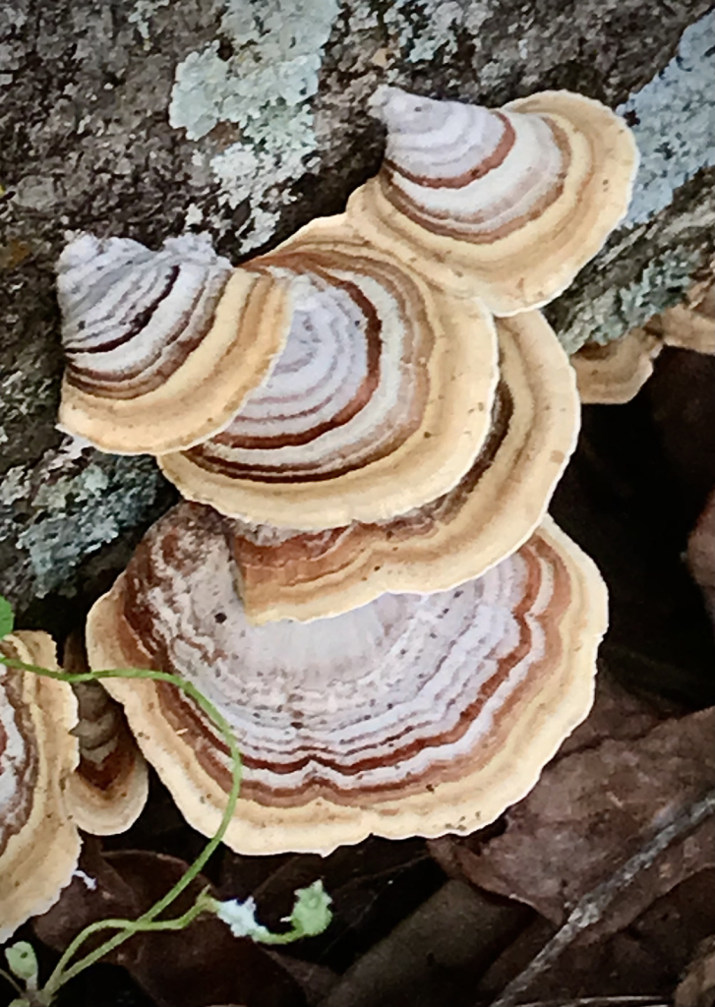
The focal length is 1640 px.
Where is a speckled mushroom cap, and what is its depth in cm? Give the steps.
Location: (353, 693)
Edges: (108, 684), (591, 693)
Apparent size = √((591 − 108)² + (693 − 684)²) = 483 px
Real size ≈ 6.0 cm
Depth = focal length × real size / apparent size = 1640 × 6.0 / 483 = 20.4 cm
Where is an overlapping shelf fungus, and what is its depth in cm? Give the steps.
Location: (361, 480)
Edges: (288, 849), (427, 99)
Apparent size = √((427 − 288)² + (849 − 99)²) = 763 px
Real size ≈ 8.7 cm
Depth = focal length × real size / apparent size = 1640 × 8.7 / 763 = 18.7 cm
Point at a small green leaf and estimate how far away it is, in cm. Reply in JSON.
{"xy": [311, 910], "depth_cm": 22.0}
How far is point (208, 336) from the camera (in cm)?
16.9
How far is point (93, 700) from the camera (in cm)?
21.4
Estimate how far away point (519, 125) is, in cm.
17.9
